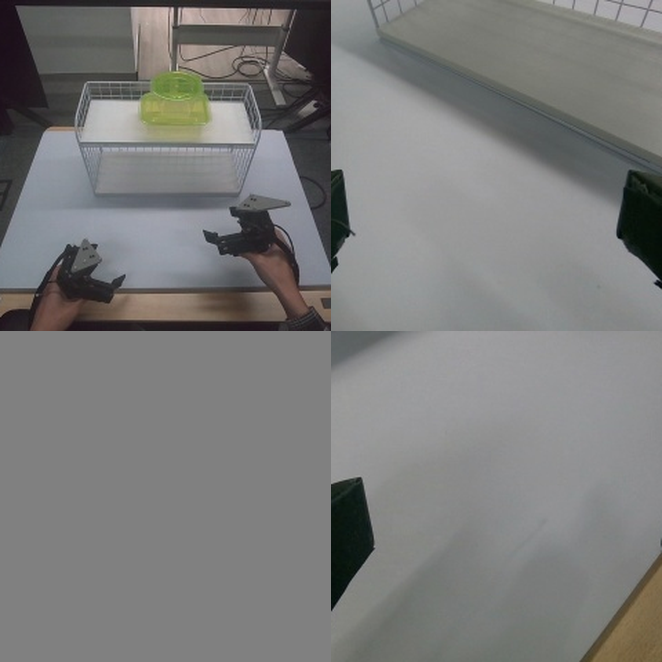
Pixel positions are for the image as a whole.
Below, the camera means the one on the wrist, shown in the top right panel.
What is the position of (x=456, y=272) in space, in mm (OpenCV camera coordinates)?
(-27, 70, 196)

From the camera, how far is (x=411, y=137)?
26.5cm

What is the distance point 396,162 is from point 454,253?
9.6 centimetres

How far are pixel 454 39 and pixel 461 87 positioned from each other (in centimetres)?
6.9

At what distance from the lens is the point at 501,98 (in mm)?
290

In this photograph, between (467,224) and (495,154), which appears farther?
(495,154)

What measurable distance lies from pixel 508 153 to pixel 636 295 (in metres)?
0.129

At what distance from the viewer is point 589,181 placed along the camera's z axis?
0.770 ft

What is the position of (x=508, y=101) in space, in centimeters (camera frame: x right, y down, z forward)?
(1.0, -6.1, 28.8)

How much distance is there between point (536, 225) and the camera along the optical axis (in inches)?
8.46

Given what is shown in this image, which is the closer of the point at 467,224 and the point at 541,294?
the point at 541,294

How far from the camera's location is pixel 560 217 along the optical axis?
21.8cm

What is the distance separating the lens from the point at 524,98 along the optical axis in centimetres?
27.3

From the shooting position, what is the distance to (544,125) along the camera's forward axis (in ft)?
0.883

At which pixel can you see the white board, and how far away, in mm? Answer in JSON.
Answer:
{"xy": [482, 228], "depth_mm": 214}

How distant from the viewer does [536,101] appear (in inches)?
10.51

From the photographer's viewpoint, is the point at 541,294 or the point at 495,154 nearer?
the point at 541,294

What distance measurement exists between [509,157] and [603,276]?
10.8 cm
